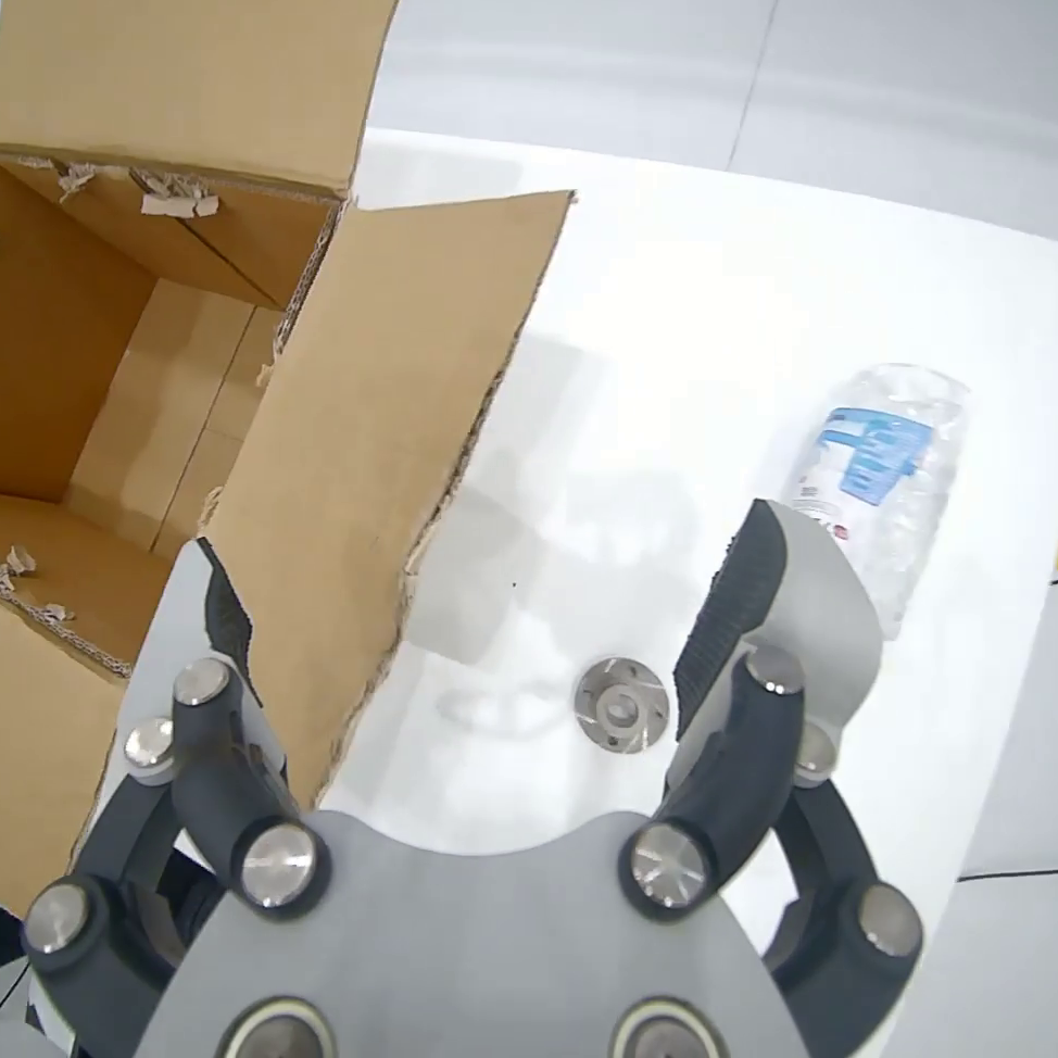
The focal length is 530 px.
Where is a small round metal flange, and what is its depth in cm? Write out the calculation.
Pixel: (620, 710)
Edges: (588, 669), (653, 743)
Span in the image = √((653 − 588)² + (743 − 669)²) = 98 px
Actual span ≈ 5.6 cm
Depth = focal length × actual span ÷ span in the image = 530 × 5.6 ÷ 98 = 30.3 cm
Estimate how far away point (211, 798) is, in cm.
6.3
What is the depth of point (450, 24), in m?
1.250
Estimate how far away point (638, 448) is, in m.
0.345
